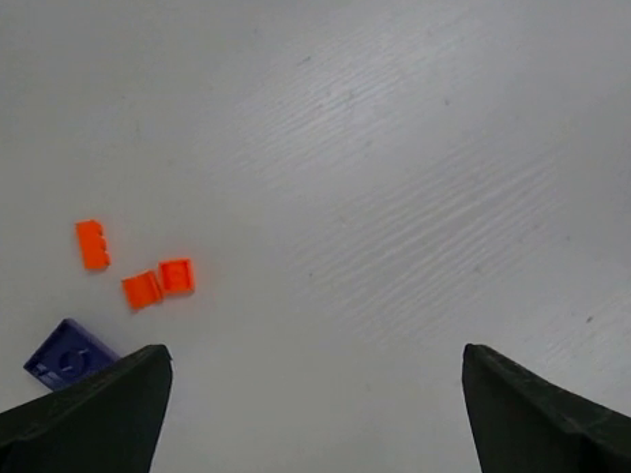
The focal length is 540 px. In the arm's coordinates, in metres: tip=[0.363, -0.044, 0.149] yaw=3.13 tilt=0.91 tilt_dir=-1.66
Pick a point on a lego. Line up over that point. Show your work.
Lego: at (71, 355)
Going straight down, the gripper lands at: (298, 333)
Error right in the image ≈ -0.114 m
Error up in the image ≈ -0.009 m
Image right, in the arm's axes = (cos(yaw), sin(yaw)) = (cos(3.13), sin(3.13)) = (-1.000, 0.012)
Image up, in the arm's axes = (-sin(yaw), cos(yaw)) = (-0.012, -1.000)
Move = error right × image right + error up × image up = -0.114 × (-1.000, 0.012) + (-0.009) × (-0.012, -1.000) = (0.114, 0.008) m
Target = tip + move = (0.363, -0.044) + (0.114, 0.008) = (0.477, -0.036) m
Distance to move = √(0.114² + 0.008²) = 0.114 m
Lined up before the move (within 0.02 m)? 0.114 ≥ 0.02, so no
